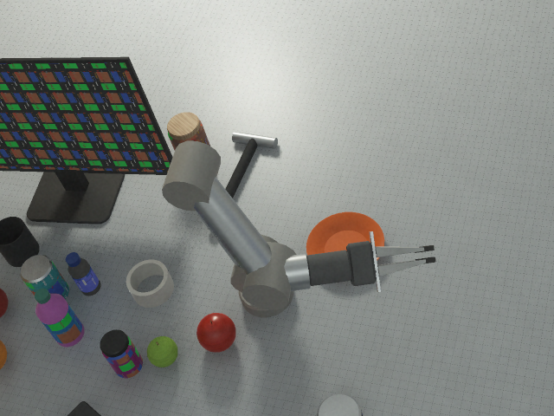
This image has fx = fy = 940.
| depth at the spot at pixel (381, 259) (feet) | 6.6 |
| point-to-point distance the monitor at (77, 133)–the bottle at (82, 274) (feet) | 1.0 |
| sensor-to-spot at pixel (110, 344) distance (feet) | 6.2 |
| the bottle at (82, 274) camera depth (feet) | 6.7 |
